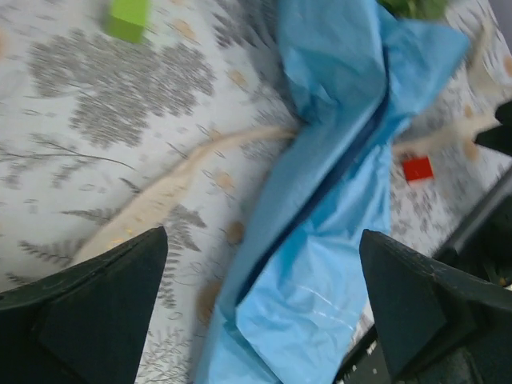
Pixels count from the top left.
Q: would 0.1 meters of forward travel leave the gripper short of the red block
Answer in JSON.
A: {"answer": true}
Q: How far left/right must the TCP travel to sit in line with the red block? [m] Answer in JSON. Count right as positive.
A: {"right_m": 0.169}
